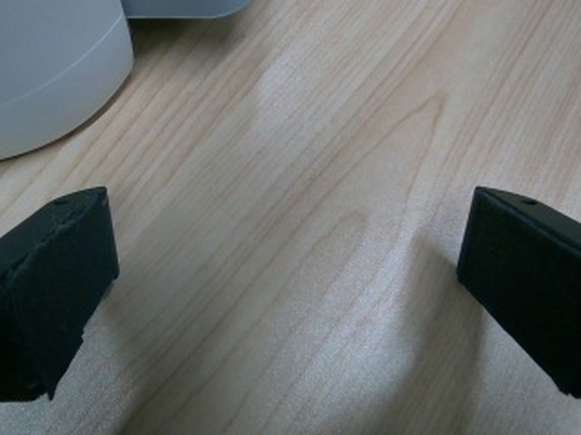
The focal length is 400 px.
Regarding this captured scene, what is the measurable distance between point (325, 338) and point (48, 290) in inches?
2.38

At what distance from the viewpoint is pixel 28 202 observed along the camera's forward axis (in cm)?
10.2

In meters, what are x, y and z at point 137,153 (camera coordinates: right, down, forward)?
(-0.044, -0.019, 0.110)

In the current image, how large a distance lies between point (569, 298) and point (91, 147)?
0.382 feet

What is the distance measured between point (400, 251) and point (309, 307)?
1.12 inches

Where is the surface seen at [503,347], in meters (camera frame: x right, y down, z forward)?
(0.051, 0.031, 0.097)

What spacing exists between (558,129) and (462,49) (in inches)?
1.56

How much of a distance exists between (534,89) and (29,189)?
156 millimetres

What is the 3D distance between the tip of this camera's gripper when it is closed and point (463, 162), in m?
0.052

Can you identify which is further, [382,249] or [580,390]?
[382,249]

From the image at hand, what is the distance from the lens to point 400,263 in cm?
10.4

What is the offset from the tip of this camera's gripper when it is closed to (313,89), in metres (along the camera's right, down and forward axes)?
(0.005, -0.042, 0.013)

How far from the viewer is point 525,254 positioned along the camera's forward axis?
76 mm

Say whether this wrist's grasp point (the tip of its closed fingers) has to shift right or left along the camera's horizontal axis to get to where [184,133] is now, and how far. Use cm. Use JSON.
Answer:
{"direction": "left", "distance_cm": 3.3}

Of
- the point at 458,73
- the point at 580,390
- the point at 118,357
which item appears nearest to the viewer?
the point at 580,390

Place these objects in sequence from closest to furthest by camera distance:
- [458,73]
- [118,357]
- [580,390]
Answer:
[580,390] < [118,357] < [458,73]

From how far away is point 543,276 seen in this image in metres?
0.073

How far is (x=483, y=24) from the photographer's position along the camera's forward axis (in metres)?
0.142

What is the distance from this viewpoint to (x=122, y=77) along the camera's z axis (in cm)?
11.2

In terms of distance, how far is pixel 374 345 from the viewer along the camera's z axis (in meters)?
0.095

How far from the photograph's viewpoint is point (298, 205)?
108 millimetres

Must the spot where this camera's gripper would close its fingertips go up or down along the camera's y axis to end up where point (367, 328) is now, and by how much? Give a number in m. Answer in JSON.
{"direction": "down", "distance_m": 0.025}

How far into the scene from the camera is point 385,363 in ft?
0.307

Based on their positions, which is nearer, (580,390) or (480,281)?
(580,390)

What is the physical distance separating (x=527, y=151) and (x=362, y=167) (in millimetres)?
50

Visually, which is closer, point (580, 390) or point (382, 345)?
point (580, 390)

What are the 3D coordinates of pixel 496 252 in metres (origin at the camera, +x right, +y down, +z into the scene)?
(0.042, 0.007, 0.083)
